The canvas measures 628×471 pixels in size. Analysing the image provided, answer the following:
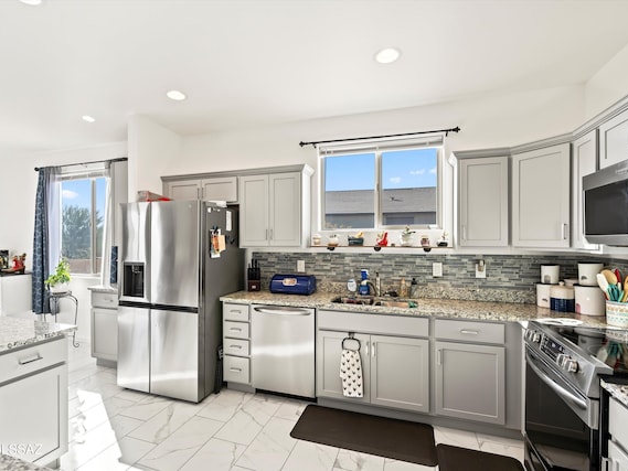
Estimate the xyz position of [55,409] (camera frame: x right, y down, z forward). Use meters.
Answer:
(-1.50, 1.01, 1.78)

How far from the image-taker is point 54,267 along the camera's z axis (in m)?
4.39

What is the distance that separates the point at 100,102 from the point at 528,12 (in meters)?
3.38

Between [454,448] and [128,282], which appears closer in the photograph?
[454,448]

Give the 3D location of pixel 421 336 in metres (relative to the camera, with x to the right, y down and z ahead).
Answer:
(0.82, 0.78, 2.51)

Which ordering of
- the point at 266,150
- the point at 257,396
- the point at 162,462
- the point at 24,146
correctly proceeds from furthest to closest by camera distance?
the point at 24,146
the point at 266,150
the point at 257,396
the point at 162,462

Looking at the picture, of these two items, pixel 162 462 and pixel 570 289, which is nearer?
pixel 162 462

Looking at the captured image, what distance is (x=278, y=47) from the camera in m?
2.14

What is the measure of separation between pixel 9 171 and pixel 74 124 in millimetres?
2505

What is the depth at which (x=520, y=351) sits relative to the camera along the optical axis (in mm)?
2331

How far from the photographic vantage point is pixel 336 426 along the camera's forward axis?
2.49 metres

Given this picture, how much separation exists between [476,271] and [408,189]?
39.2 inches

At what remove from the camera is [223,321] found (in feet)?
9.93

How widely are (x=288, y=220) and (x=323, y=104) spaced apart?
116cm

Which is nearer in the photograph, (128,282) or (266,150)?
(128,282)

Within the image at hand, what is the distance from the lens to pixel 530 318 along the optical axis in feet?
7.54

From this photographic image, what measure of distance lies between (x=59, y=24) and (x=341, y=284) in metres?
2.91

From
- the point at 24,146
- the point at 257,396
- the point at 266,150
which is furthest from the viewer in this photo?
the point at 24,146

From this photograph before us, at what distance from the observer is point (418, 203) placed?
3.25 meters

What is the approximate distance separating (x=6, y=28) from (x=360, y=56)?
224cm

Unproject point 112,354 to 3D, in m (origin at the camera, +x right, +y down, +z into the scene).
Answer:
(-2.27, 1.34, 3.48)

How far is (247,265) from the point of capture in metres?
3.53

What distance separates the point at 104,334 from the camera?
352 cm
